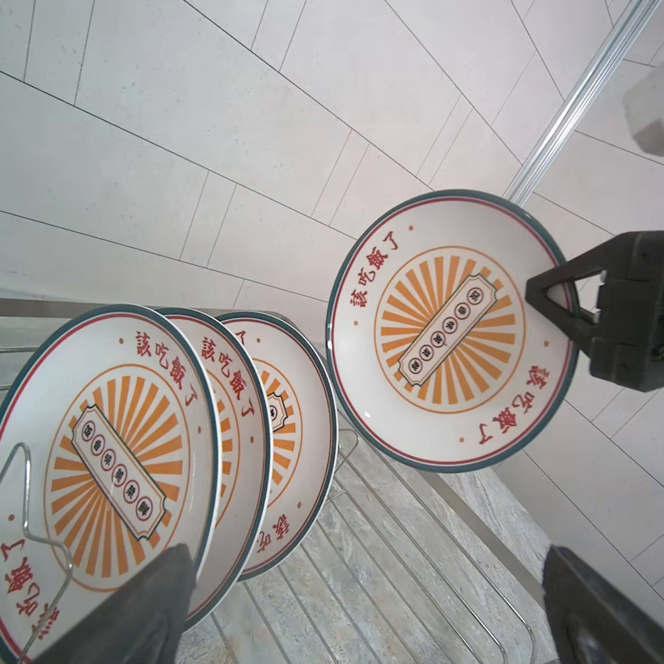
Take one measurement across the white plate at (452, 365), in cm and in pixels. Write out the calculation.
Real size ≈ 19.9 cm
Opposite edges: (428, 194), (470, 470)
Size in pixels = √((470 - 428)² + (470 - 194)²) = 279 px
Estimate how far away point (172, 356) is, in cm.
20.1
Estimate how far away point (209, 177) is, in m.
0.47
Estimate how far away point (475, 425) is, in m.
0.28
